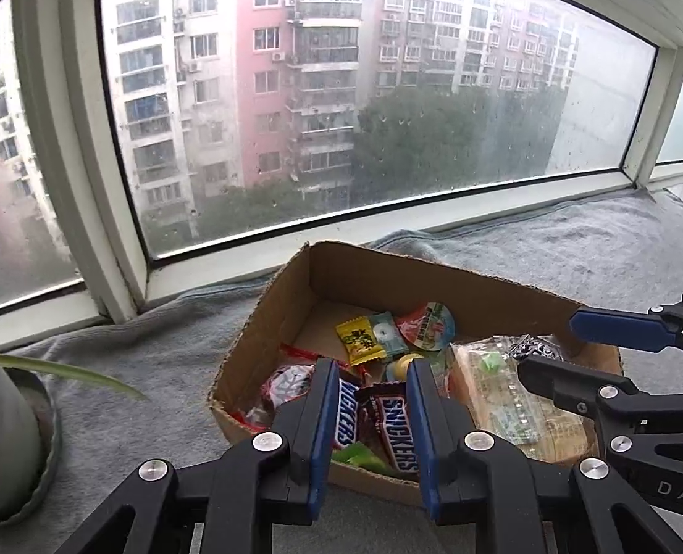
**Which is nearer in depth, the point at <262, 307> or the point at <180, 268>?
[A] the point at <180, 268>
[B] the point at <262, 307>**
B

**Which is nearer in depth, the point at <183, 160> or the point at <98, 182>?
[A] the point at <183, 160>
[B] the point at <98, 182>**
B

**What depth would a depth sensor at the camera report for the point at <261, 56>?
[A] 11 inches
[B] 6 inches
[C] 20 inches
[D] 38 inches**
A

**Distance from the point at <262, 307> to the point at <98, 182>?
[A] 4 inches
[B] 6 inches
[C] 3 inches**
B

